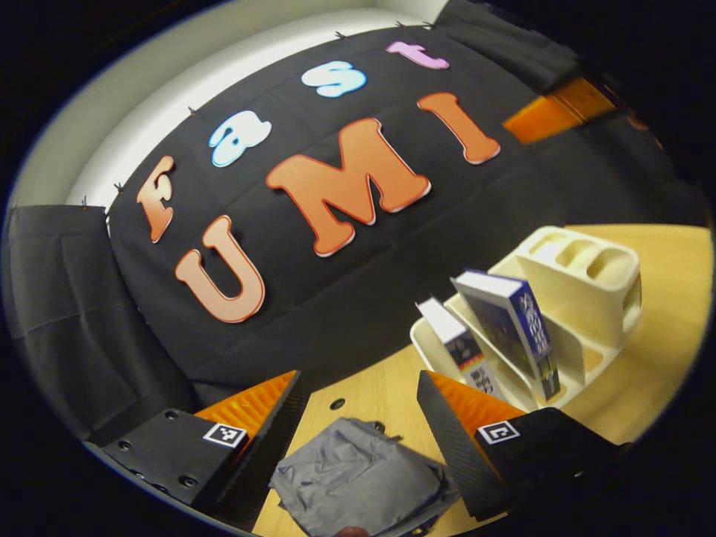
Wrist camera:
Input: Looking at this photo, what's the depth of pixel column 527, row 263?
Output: 36.5 centimetres.
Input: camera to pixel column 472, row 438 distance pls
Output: 6.1 centimetres.
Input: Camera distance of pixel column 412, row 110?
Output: 57.6 centimetres.
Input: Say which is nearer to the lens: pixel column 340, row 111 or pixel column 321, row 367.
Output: Pixel column 340, row 111.
